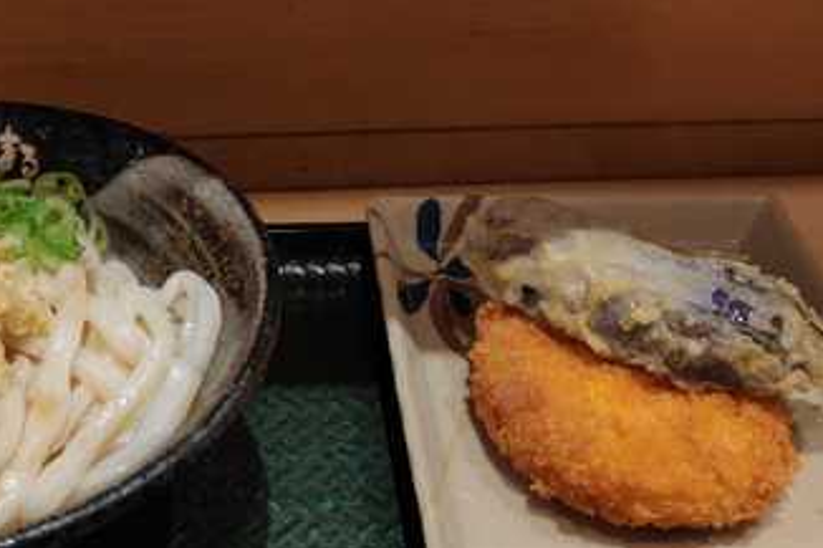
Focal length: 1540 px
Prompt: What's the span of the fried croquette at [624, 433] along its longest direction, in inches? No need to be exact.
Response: 3 inches.

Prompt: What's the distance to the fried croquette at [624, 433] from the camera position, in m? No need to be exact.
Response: 0.41 metres.

